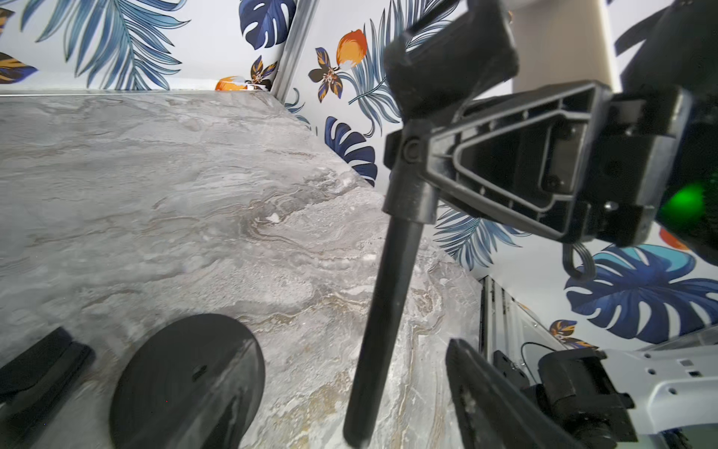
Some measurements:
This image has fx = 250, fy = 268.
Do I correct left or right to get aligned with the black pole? right
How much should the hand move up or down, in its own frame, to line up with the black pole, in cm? 3.2 cm up
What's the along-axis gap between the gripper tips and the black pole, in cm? 3.1 cm
